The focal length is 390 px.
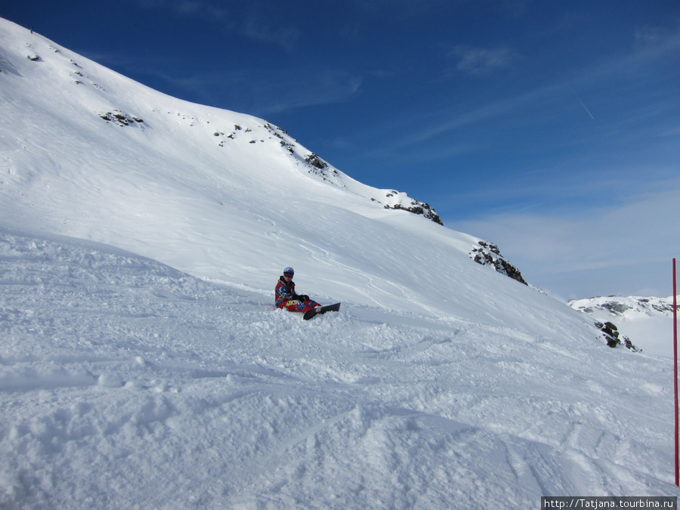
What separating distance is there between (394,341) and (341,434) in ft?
12.8

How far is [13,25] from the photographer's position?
52812 mm

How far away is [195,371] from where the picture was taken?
14.4ft

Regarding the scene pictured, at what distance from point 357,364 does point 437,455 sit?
2.35 meters

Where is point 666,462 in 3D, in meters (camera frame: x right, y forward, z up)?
(3.64, 4.36, -2.32)

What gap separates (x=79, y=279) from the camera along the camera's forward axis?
265 inches

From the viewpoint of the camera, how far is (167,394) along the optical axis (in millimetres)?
3627

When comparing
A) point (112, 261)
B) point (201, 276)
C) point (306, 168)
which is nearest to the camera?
point (112, 261)

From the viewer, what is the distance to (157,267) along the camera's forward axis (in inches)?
338

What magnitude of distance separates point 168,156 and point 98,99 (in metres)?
13.9

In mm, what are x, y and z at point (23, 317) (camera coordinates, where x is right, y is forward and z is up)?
(-3761, 4641, -746)

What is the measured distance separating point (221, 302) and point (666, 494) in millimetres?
7107

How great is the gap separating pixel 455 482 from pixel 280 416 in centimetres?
168

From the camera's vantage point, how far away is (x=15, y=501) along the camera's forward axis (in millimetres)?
2357

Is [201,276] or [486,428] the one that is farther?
[201,276]

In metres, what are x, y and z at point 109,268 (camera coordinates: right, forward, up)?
(-4.49, 7.61, -0.27)

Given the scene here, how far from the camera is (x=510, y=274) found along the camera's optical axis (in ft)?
129

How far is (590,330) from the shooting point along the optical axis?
22.5 meters

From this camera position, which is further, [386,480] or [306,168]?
[306,168]

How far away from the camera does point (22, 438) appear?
2721 mm

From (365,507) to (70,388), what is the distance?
2.70m

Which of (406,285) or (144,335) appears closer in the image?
(144,335)

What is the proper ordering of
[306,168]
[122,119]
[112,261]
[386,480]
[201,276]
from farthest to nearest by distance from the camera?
1. [306,168]
2. [122,119]
3. [201,276]
4. [112,261]
5. [386,480]
